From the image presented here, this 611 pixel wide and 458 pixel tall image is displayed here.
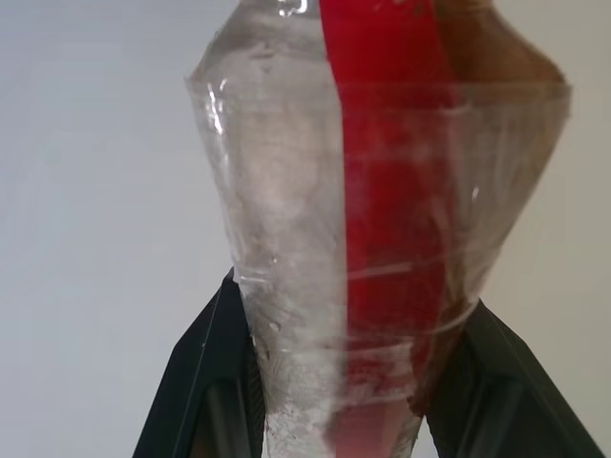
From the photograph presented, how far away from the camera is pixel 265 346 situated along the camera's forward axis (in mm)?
66

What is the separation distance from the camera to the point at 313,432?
0.241 feet

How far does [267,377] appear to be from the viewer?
2.75 inches

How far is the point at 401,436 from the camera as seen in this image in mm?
73

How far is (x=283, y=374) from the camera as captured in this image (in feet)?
0.227

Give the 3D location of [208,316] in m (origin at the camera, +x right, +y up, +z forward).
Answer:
(-0.018, -0.016, 0.068)

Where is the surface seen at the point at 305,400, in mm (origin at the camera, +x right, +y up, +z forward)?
(-1, -32, 70)

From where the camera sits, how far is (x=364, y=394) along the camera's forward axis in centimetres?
6.7

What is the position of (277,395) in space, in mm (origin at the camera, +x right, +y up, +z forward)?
(-6, -32, 71)

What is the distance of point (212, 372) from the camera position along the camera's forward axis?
0.200 feet

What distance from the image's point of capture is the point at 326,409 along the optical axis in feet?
0.230

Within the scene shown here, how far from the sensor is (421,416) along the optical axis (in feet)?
0.239
